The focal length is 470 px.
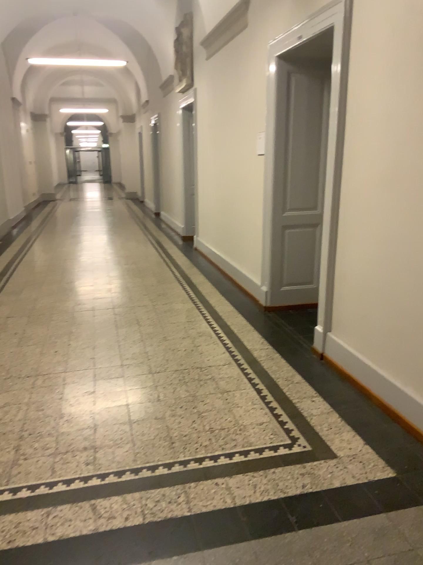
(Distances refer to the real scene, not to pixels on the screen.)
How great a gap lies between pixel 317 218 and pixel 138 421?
2.81m

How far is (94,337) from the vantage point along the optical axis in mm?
3961

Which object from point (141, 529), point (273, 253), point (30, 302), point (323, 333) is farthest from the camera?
point (30, 302)

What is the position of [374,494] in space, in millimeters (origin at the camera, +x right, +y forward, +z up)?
(739, 2104, -982)

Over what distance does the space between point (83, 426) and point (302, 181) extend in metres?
2.98

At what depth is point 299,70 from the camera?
4.18 metres

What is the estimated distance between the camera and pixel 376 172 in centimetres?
284

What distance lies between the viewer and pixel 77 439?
2543 mm

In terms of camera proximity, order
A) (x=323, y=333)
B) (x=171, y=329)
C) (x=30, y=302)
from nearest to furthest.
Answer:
(x=323, y=333) < (x=171, y=329) < (x=30, y=302)

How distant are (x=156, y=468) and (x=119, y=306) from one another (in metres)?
2.56

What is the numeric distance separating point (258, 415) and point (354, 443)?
0.57 meters

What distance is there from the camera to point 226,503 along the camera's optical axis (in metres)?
2.06

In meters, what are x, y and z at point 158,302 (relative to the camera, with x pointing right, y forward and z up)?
(-0.54, 4.82, -0.27)

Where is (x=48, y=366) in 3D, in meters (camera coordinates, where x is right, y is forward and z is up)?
(-1.20, 3.44, -0.66)

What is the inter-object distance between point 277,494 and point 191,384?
1173 millimetres

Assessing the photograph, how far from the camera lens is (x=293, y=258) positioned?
462cm

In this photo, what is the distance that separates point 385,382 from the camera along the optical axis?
9.21ft

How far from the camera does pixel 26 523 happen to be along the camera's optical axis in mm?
1960

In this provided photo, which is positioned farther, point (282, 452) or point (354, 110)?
point (354, 110)

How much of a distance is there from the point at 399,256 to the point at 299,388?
1.06 m

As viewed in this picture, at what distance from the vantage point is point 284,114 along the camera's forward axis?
13.9ft

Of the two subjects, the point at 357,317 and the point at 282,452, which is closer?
the point at 282,452
